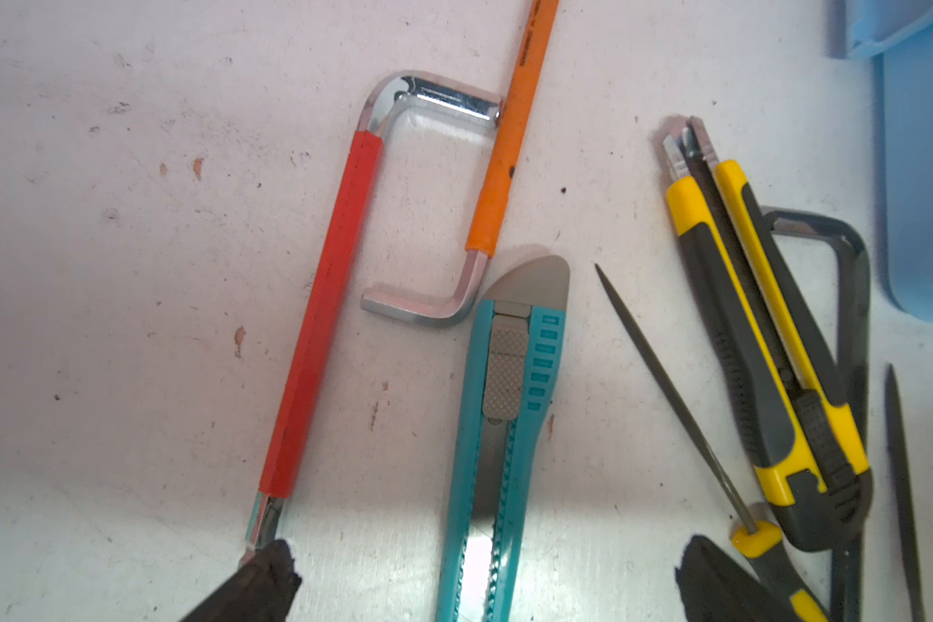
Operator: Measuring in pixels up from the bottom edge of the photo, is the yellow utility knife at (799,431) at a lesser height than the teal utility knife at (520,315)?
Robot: yes
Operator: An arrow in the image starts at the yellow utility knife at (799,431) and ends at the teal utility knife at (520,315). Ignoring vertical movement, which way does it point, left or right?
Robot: left
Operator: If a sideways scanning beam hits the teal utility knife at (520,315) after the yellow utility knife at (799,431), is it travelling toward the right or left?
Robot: left
